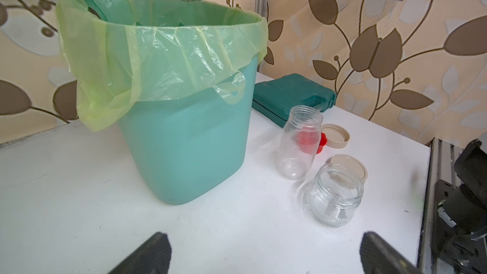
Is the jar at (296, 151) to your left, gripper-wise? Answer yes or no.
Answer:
no
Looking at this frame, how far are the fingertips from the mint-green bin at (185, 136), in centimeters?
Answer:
19.0 centimeters
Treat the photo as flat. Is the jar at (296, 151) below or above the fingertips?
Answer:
above
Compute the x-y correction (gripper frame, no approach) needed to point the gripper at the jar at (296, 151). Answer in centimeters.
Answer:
right 5.8 centimeters, down 11.0 centimeters
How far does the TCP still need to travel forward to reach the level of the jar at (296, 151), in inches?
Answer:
9.8 inches
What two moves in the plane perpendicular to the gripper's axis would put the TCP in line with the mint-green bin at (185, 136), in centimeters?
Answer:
left 10.2 centimeters, down 3.0 centimeters
